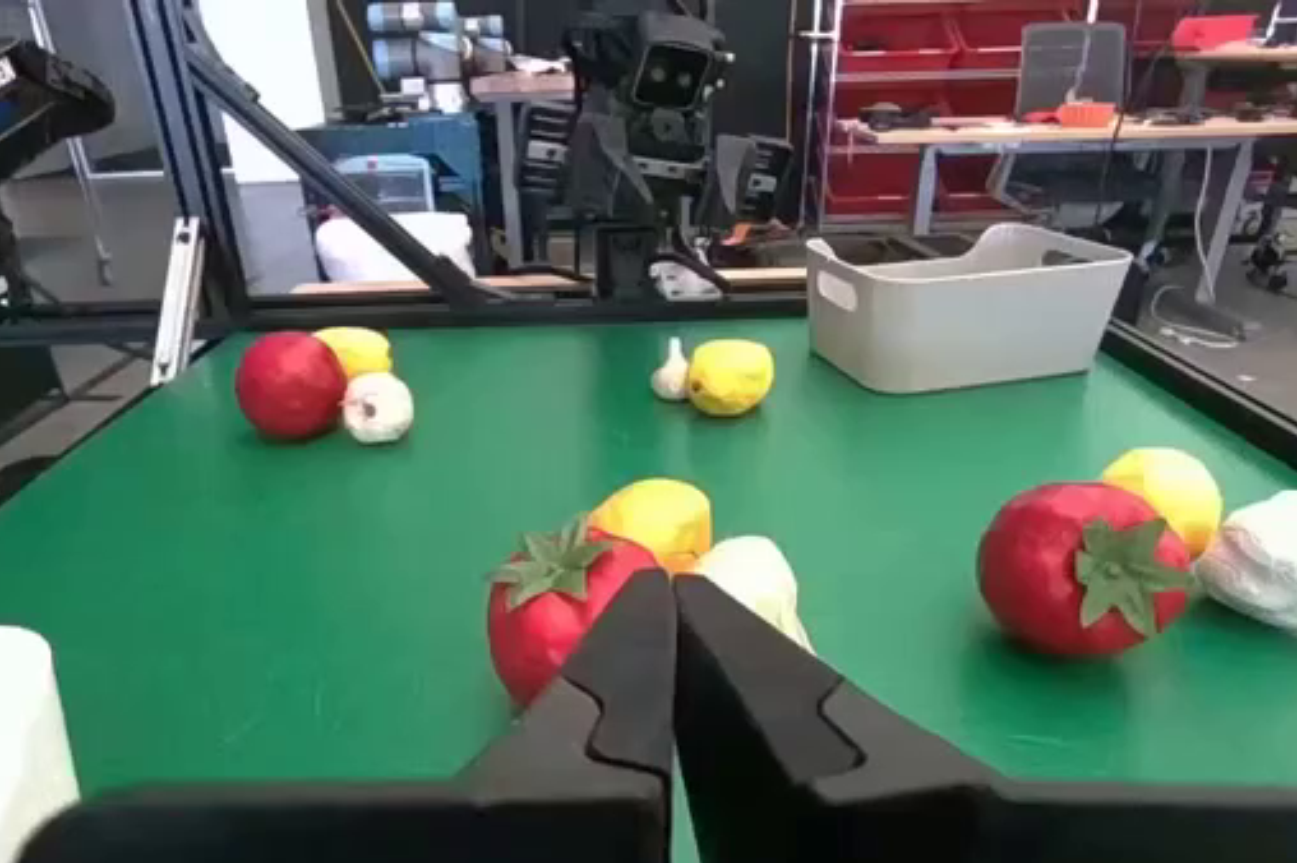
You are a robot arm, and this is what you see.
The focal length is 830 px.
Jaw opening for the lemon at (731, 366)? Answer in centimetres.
Just about 5.4 centimetres.

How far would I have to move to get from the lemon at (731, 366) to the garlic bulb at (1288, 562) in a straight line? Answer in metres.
~0.294 metres

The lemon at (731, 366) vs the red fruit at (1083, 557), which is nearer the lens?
The red fruit.

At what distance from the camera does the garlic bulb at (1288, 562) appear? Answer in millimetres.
Depth: 308 millimetres.

